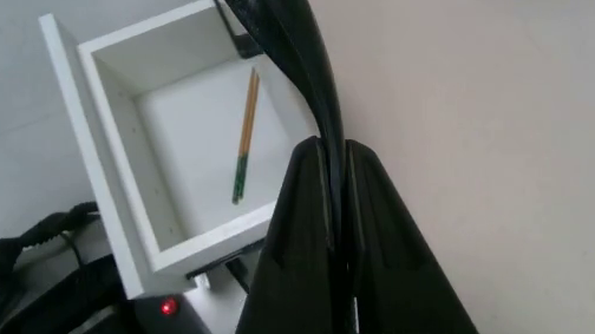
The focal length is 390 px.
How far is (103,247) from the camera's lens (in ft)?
2.440

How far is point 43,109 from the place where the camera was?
3.358 feet

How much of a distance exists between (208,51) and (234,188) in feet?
0.706

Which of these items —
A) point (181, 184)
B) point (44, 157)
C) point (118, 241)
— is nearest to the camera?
point (118, 241)

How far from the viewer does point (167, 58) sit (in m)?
0.571

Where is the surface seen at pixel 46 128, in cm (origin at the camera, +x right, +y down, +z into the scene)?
(-65.8, -10.3, 101.1)

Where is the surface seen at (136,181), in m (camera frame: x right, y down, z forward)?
(-0.198, 0.017, 0.477)

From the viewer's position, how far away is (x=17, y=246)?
2.316 feet

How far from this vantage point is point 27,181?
982 millimetres

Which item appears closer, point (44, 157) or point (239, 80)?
point (239, 80)

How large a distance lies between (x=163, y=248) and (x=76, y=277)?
0.372 meters

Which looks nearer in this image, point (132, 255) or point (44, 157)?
point (132, 255)

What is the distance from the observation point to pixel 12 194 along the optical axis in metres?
0.976

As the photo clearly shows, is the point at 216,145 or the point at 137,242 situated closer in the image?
the point at 137,242

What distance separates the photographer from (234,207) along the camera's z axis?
1.927ft

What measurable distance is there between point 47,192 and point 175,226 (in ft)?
1.985

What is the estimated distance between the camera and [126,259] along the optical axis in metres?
0.409

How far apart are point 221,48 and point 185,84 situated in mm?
89

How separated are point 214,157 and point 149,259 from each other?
0.206 meters

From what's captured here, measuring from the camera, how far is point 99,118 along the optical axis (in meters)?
0.488

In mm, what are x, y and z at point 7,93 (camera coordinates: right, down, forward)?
(-782, -198, 1038)

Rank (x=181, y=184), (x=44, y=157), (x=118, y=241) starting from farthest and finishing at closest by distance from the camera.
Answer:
(x=44, y=157), (x=181, y=184), (x=118, y=241)

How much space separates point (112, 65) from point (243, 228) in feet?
0.992
